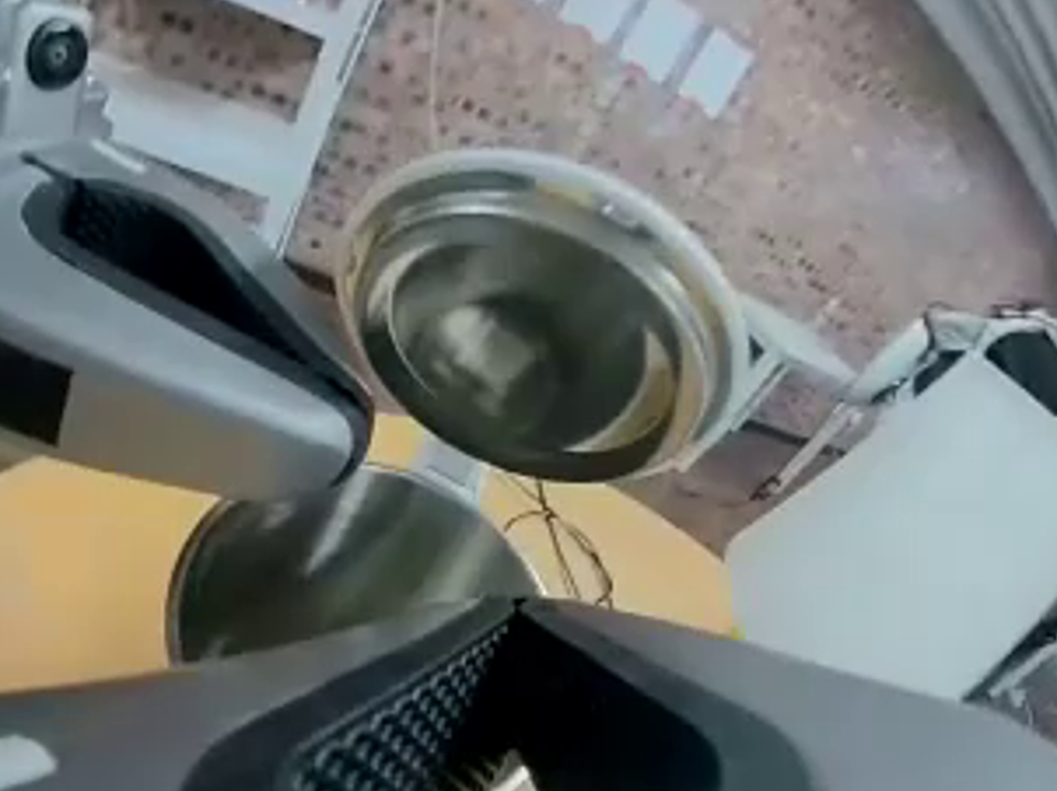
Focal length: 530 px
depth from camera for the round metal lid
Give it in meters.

0.152m.

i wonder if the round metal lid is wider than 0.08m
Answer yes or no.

Yes.

